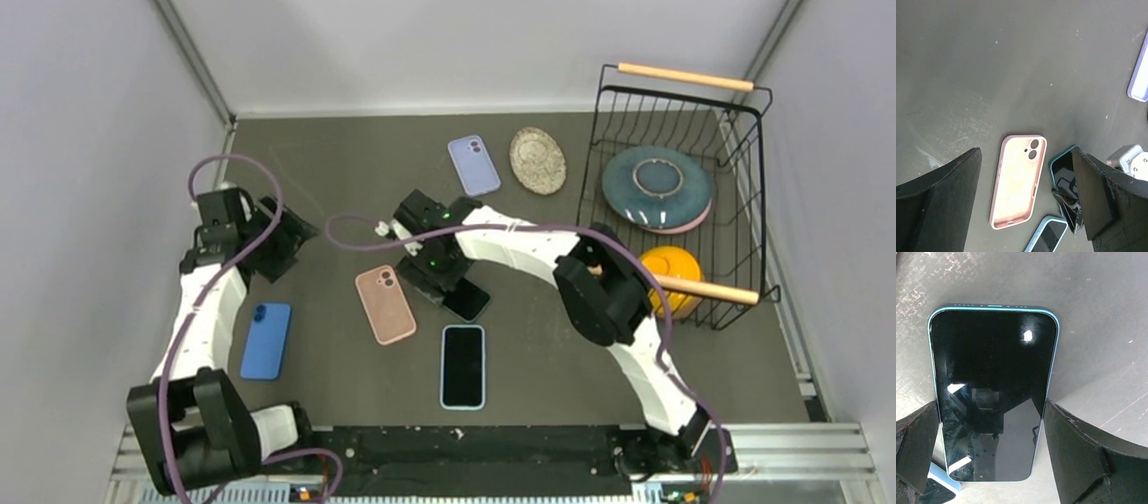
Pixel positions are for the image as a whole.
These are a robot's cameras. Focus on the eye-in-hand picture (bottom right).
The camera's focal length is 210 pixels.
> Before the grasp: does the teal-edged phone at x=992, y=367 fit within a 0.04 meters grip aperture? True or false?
False.
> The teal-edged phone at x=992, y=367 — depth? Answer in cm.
12.9
